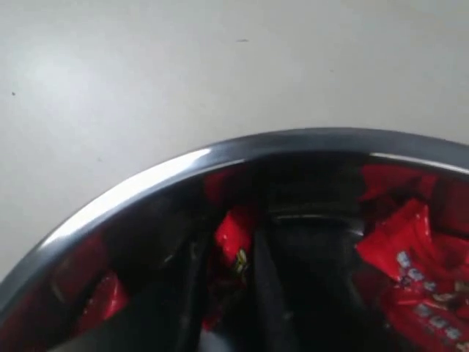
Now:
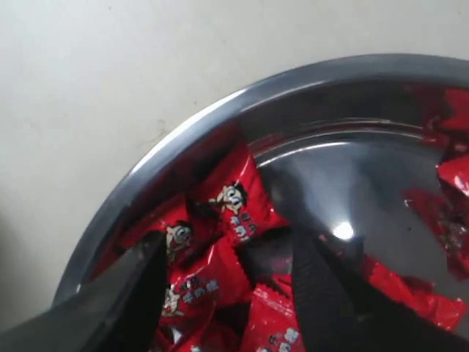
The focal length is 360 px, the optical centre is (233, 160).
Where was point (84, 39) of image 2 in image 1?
out of view
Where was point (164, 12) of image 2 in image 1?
[21, 138]
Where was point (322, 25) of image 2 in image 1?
[175, 109]
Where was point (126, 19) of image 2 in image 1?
out of view
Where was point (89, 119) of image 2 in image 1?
out of view
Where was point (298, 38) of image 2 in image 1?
[153, 128]
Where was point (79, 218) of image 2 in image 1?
out of view
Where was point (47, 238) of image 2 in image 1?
out of view
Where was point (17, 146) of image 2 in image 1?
out of view
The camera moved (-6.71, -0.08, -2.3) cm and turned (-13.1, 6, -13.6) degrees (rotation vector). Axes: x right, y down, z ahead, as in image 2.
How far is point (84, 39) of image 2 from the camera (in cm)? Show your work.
Same point in image 1: out of view, so can't triangulate
Depth by eye ≈ 16.3 cm
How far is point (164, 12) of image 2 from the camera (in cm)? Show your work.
Same point in image 1: (21, 138)
Lens distortion: small
Without the rotation = (21, 138) rotated by (13.1, -6, 13.6) degrees = (-25, -14)
Parallax in x = -25 - 164 = -189 px
Pixels from centre = -25 - 233 = -258 px
Depth = (focal length * move right - pixels from centre * move ahead) / parallax = (360 * (-6.71) - (-258) * (-2.3)) / (-189) = (-2415.6 - 593.4) / (-189) = -3009 / (-189) = 15.9 cm
